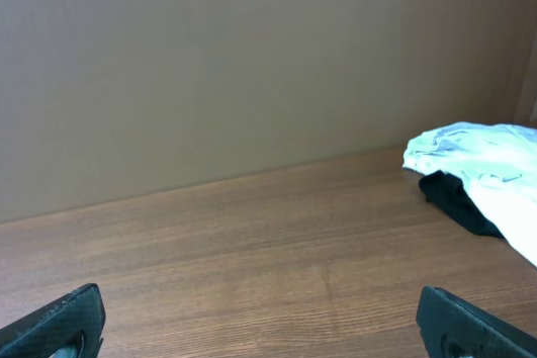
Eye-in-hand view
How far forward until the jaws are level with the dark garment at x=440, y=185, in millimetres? Approx. 336 millimetres.
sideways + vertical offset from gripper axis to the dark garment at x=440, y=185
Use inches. 9.2 inches right, 4.8 inches down.
